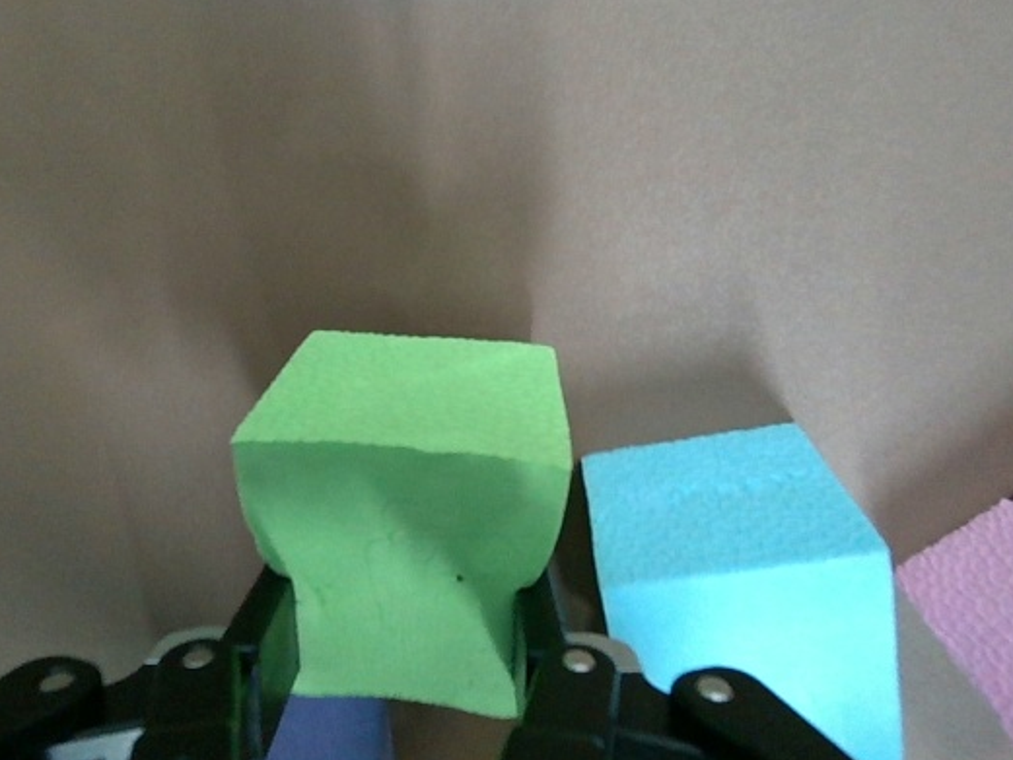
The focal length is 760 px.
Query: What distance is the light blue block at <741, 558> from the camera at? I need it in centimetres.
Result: 16 cm or so.
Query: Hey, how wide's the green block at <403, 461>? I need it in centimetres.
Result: About 6 cm, judging by the image.
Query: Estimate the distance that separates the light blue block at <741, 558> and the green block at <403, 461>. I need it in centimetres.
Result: My estimate is 8 cm.
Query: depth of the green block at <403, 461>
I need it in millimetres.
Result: About 133 mm.
